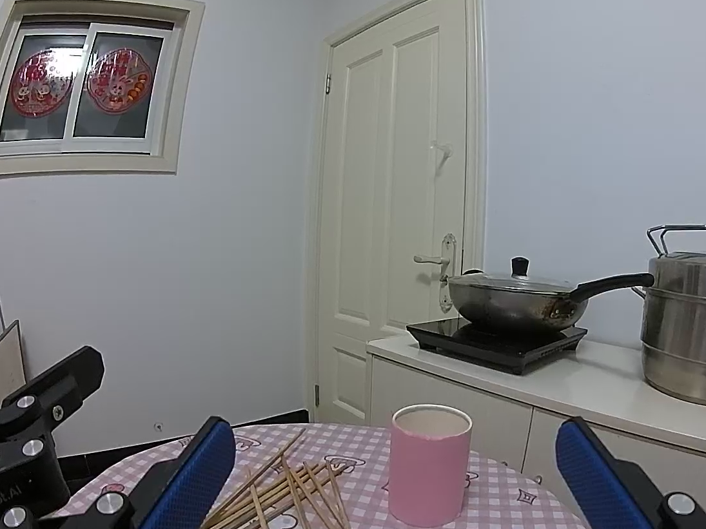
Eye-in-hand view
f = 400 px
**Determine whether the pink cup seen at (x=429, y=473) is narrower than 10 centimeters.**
Yes

